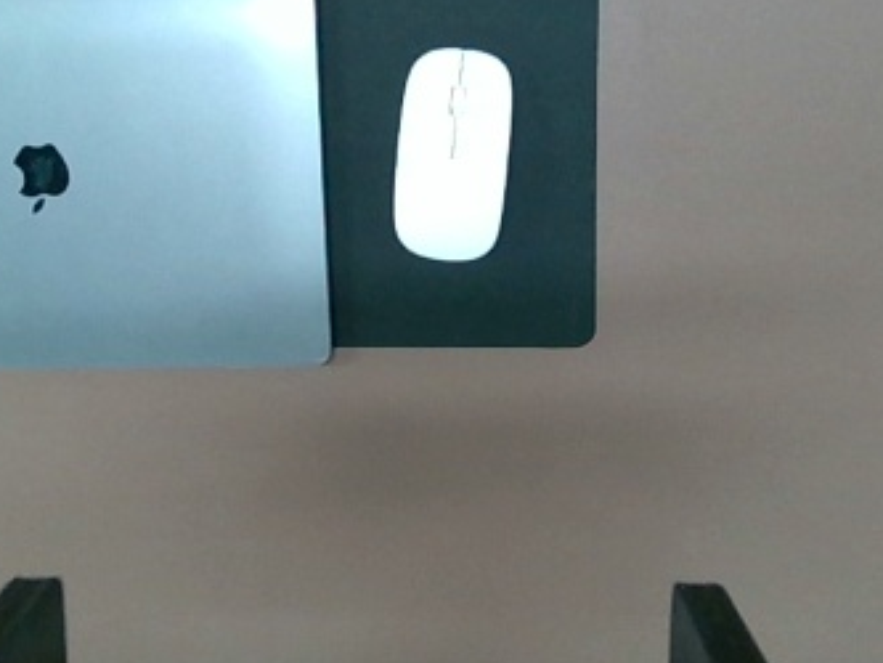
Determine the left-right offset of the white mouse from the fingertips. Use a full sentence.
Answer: Seen from the wrist camera, the white mouse is offset from the fingertips by 2.0 centimetres right.
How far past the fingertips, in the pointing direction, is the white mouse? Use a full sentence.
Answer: The forward distance from the fingertips along the gripper's axis to the white mouse is 38.8 centimetres.
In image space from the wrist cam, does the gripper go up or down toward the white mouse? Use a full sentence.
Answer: For the jaws to point directly at the white mouse, the camera frame direction is up.
